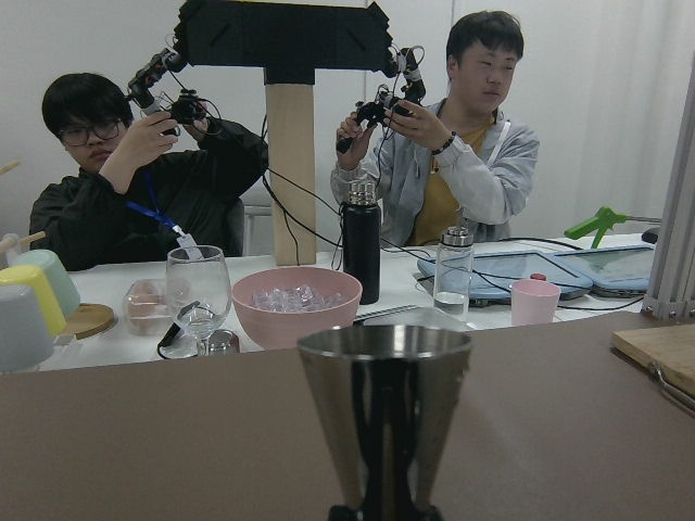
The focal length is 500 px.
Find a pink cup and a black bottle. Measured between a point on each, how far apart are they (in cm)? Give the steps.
Pink cup: at (534, 297), depth ~ 78.5 cm
Black bottle: at (361, 211), depth ~ 89.4 cm
Offset in the image plane ~ 30.4 cm
Depth offset = 89.4 - 78.5 = 10.9 cm
Straight-line distance = sqrt(offset in the image plane**2 + depth offset**2) = sqrt(30.4**2 + 10.9**2) = 32.3 cm
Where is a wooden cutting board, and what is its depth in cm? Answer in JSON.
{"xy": [667, 346], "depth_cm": 53.7}
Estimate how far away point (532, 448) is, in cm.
40.5
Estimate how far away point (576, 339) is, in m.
0.591
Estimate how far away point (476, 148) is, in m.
1.415
